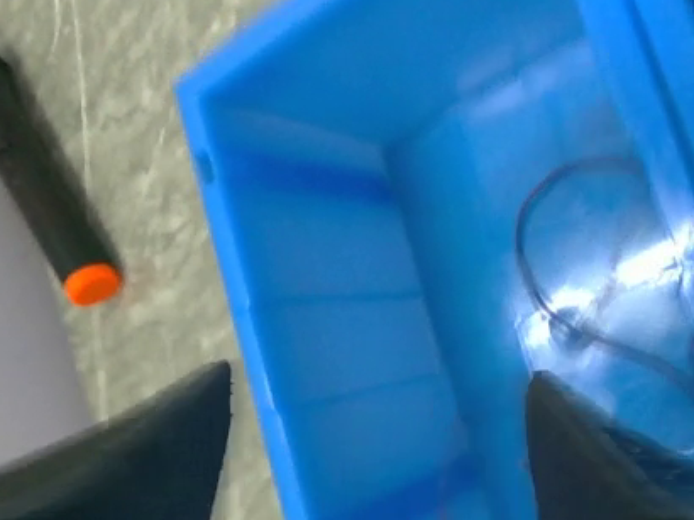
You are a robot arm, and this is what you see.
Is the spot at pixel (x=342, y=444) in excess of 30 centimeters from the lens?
No.
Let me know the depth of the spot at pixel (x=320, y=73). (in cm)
Looks like 24.6 centimeters.
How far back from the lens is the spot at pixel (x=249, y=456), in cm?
Close to 38.2 centimeters.
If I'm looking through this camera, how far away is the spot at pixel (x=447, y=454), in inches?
Estimated at 10.8 inches.
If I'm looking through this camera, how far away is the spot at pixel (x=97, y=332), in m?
Looks like 0.473 meters.
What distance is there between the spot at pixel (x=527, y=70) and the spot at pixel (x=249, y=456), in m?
Looks like 0.256 meters.
